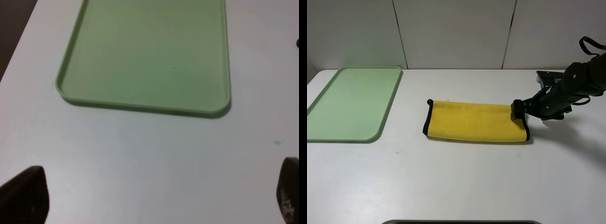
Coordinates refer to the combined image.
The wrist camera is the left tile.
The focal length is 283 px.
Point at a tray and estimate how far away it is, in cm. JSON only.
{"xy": [140, 106], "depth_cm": 42.2}
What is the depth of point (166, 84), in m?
0.448
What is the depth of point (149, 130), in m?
0.407
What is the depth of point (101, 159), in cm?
38.3
